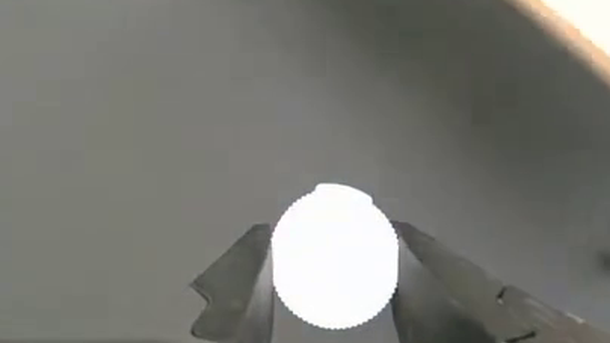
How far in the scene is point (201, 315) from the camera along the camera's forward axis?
0.210 ft

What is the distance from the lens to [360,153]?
288 mm

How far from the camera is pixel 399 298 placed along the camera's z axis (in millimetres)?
95

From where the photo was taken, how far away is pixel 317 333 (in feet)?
0.905

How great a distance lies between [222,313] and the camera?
65mm

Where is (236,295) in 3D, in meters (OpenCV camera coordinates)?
(-0.010, 0.018, 0.070)

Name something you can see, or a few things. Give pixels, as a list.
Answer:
- bottle (334, 259)

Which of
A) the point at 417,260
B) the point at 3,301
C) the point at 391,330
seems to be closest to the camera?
the point at 417,260

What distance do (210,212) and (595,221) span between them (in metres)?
0.215

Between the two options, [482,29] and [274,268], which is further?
[482,29]

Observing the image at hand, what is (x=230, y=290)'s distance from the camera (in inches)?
2.81

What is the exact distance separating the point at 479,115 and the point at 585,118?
5.7cm

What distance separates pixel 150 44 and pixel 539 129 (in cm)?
24.4

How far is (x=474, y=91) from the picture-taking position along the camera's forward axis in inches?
11.28

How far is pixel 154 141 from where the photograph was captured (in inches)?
11.95

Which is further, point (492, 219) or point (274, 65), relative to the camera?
point (274, 65)

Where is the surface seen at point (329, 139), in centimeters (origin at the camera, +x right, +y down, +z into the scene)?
(1.4, -1.9, 29.1)

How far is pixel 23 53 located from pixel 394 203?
26.8 cm
